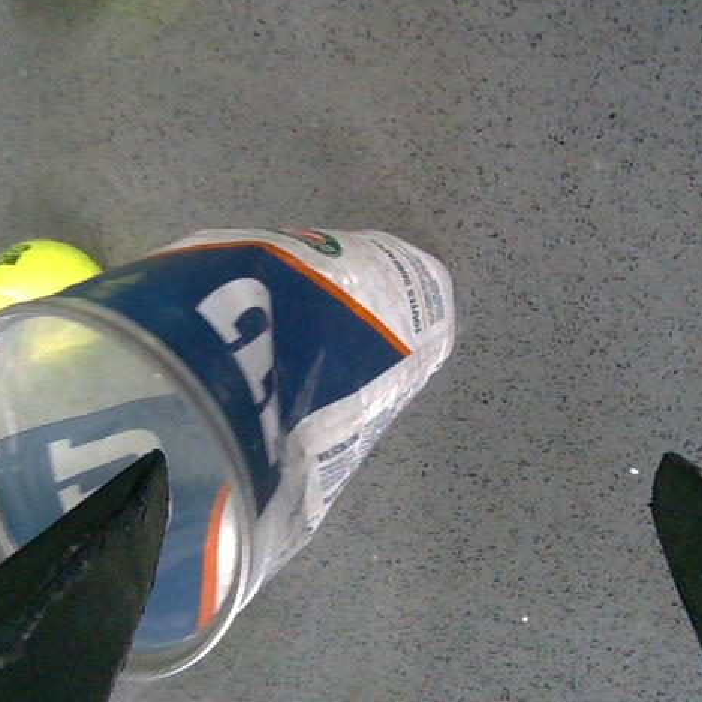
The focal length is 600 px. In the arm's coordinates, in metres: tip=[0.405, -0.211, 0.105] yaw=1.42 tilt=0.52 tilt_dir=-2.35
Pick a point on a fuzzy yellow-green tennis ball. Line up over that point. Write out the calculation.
Fuzzy yellow-green tennis ball: at (36, 268)
Where the gripper would land: (543, 316)
Gap right in the image ~ -0.249 m
Gap up in the image ~ 0.012 m
Image right, in the arm's axes = (cos(yaw), sin(yaw)) = (cos(1.42), sin(1.42)) = (0.150, 0.989)
Image up, in the arm's axes = (-sin(yaw), cos(yaw)) = (-0.989, 0.150)
Move = gap right * image right + gap up * image up = -0.249 * (0.150, 0.989) + 0.012 * (-0.989, 0.150) = (-0.049, -0.244) m
Target = tip + move = (0.405, -0.211) + (-0.049, -0.244) = (0.356, -0.455) m
Length of the move = sqrt((-0.049)**2 + (-0.244)**2) = 0.249 m
Lined up before moving (within 0.02 m)? 0.249 >= 0.02, so no
